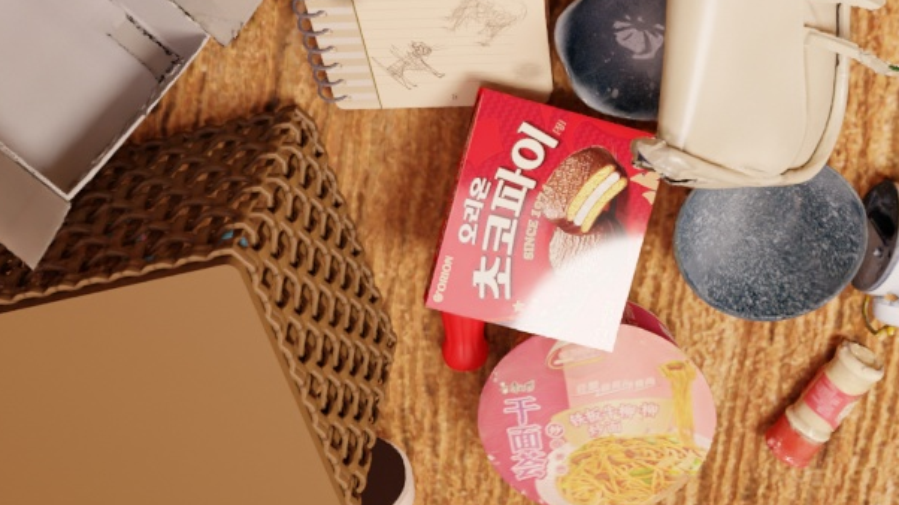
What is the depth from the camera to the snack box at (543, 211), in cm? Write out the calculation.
Edges: (542, 102), (472, 368)
Real size parallel to the image plane ≈ 19.0 cm
Size in the image = √((542 - 472)² + (368 - 102)²) = 275 px
Focal length ≈ 1370 px
Depth = focal length × real size / size in the image = 1370 × 19.0 / 275 = 94.7 cm
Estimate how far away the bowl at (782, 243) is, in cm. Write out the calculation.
Edges: (674, 242), (867, 242)
Real size parallel to the image plane ≈ 14.0 cm
Size in the image = 867 - 674 = 193 px
Depth = focal length × real size / size in the image = 1370 × 14.0 / 193 = 99.4 cm
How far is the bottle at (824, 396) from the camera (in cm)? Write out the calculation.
Edges: (870, 349), (778, 458)
Real size parallel to the image plane ≈ 11.2 cm
Size in the image = √((870 - 778)² + (458 - 349)²) = 143 px
Depth = focal length × real size / size in the image = 1370 × 11.2 / 143 = 107.3 cm
